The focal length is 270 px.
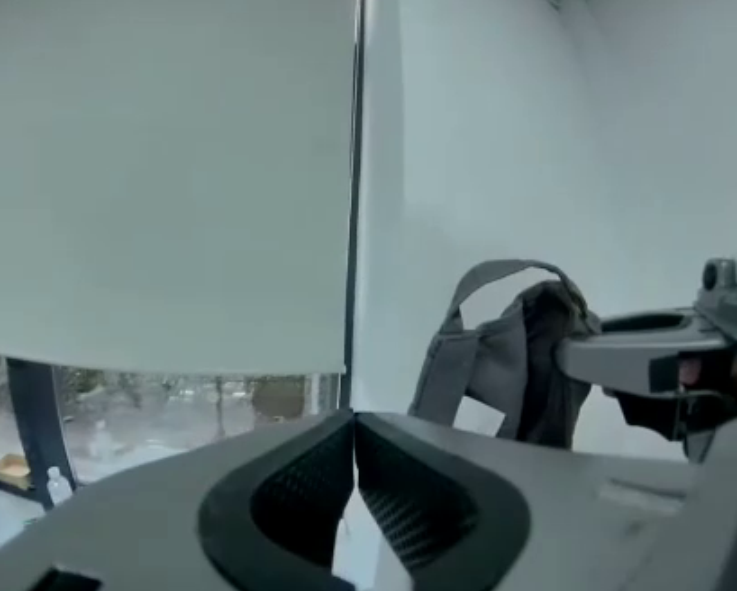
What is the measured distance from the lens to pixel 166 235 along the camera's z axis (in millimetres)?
570

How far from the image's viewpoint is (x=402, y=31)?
0.534m

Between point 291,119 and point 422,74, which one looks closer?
point 422,74

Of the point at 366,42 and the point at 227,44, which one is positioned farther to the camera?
the point at 366,42

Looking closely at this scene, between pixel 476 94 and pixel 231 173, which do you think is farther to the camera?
pixel 231 173

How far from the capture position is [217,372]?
2.083ft

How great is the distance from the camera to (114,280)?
1.717ft

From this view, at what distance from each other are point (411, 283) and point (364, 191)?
306 millimetres

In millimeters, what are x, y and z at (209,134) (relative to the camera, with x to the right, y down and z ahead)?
(-420, -431, 586)

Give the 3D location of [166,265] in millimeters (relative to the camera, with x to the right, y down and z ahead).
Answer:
(-503, -69, 576)

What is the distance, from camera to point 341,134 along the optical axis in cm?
71.8

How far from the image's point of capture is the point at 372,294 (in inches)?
27.18

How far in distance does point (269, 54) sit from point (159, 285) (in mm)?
748

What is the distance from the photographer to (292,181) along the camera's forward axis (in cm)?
68.1

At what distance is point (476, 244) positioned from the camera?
51.1 cm

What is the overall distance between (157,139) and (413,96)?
2.220 feet

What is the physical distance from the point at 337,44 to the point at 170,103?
0.563 meters

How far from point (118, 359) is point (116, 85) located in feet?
2.569

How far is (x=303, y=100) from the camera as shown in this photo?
66.9cm

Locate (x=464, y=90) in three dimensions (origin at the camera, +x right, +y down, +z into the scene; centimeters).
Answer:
(23.2, -47.1, 52.6)

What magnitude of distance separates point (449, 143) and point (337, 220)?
0.352 meters
